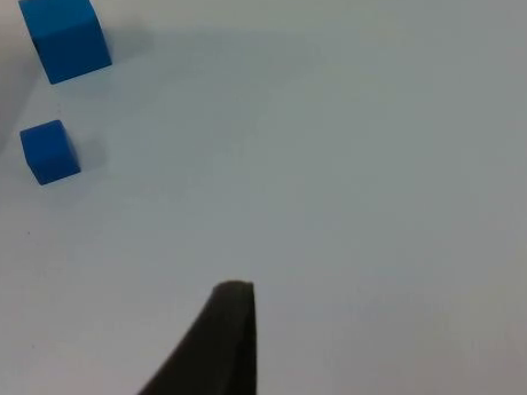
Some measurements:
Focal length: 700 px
How wide is the small blue block at (49,150), for grasping purposes?
Answer:
about 1.2 inches
Kindly provide the distance between the large blue block at (64,32) and the small blue block at (49,150).
Answer:
about 3.8 inches
Work out how far the large blue block at (64,32) is from the camera's viewpoint.
Answer:
about 20.2 inches
